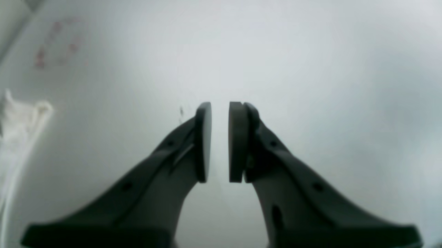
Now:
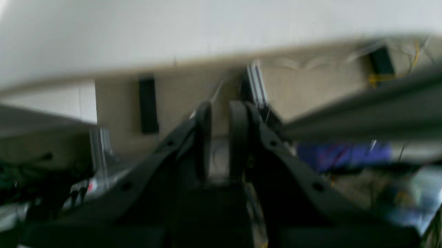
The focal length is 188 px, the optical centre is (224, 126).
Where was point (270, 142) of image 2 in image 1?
on the gripper
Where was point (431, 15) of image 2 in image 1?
out of view
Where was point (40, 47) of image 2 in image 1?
out of view
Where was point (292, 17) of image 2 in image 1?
out of view
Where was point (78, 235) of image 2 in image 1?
on the gripper
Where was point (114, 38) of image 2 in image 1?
out of view
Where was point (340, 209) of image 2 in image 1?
on the gripper
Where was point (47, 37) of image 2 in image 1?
out of view
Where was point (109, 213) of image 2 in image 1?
on the gripper
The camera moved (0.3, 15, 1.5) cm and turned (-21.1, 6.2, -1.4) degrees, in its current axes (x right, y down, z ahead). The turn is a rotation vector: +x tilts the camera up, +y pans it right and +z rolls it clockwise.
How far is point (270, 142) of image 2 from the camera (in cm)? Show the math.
Match in image 1: it moves with the camera, so can't triangulate
Depth by eye ≈ 8.5 cm
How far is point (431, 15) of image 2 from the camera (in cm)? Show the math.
Match in image 1: out of view, so can't triangulate
Depth by eye ≈ 17.5 cm
